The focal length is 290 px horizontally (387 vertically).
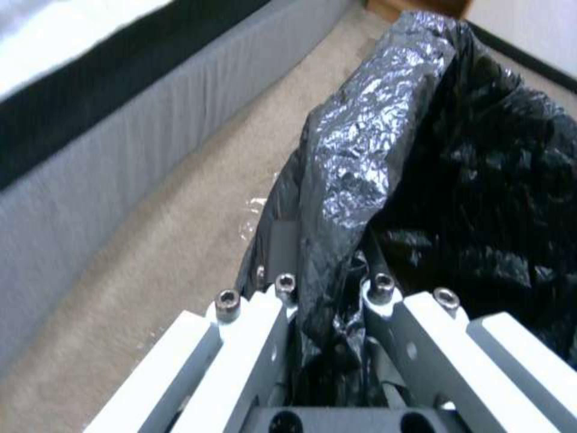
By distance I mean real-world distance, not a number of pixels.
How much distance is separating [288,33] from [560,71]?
1409 mm

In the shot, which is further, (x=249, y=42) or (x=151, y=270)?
(x=249, y=42)

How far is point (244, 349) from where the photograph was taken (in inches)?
2.97

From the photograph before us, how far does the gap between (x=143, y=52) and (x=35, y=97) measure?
15.6 centimetres

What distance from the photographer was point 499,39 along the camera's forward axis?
143.4 cm

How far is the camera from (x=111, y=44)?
1.145 ft

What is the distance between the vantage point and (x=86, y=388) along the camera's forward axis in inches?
15.75

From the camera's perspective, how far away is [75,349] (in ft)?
1.378

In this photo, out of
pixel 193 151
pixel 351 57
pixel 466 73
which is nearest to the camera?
pixel 466 73

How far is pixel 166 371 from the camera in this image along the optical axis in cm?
7.0

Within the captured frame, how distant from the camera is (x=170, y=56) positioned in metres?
0.487

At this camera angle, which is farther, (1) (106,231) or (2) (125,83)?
(1) (106,231)

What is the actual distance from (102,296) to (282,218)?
0.460 meters

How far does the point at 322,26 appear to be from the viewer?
3.400 feet

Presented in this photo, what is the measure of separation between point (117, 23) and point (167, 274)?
30.5 cm

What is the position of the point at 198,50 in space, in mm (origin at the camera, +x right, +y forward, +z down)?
(-168, 548, -231)

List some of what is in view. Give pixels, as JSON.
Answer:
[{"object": "black bag", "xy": [457, 181]}]

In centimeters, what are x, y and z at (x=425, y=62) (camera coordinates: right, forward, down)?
(5.7, 12.3, -4.8)
